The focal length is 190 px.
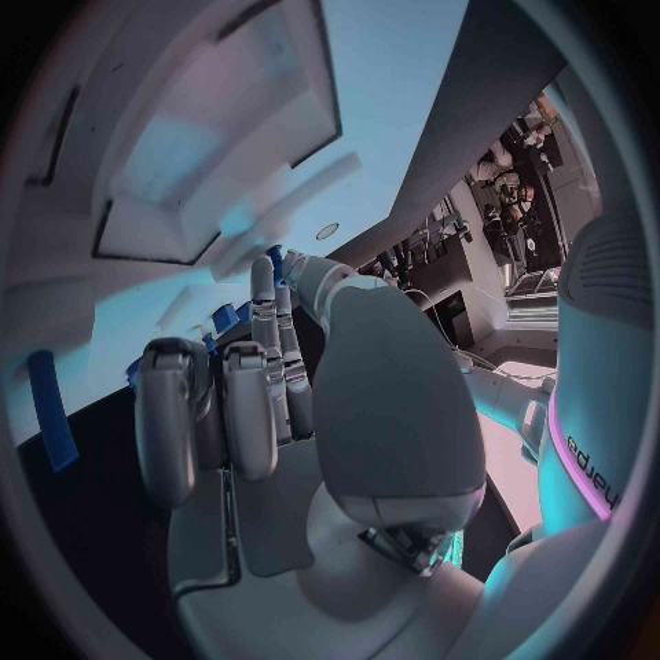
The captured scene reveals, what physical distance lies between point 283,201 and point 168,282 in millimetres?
79

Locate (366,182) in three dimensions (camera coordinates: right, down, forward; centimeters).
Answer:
(3.1, -8.7, 11.9)

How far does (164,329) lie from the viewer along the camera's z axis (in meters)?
0.122

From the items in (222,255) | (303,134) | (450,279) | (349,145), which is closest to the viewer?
(303,134)

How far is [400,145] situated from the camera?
0.090m

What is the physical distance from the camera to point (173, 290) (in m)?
0.098

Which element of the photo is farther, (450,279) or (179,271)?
(450,279)

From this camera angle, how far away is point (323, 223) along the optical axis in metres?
0.134

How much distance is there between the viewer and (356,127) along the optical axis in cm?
6.6

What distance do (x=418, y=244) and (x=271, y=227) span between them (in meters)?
1.510

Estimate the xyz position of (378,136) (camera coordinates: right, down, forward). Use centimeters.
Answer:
(2.9, -8.4, 7.8)

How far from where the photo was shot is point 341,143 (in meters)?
0.073

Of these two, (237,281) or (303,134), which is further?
(237,281)

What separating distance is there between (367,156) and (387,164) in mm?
27

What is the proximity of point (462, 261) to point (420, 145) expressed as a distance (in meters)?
1.520

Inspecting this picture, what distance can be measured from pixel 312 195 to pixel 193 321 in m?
0.147

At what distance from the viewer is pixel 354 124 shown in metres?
0.064

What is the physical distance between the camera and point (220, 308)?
0.163 metres

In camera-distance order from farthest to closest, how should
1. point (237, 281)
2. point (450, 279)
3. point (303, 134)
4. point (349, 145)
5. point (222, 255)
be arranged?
point (450, 279) → point (237, 281) → point (222, 255) → point (349, 145) → point (303, 134)

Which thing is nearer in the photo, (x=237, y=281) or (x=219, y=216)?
(x=219, y=216)

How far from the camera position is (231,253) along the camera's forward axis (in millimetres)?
105

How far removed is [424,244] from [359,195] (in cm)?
143.6

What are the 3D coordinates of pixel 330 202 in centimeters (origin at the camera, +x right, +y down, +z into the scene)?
(0.4, -6.6, 11.0)
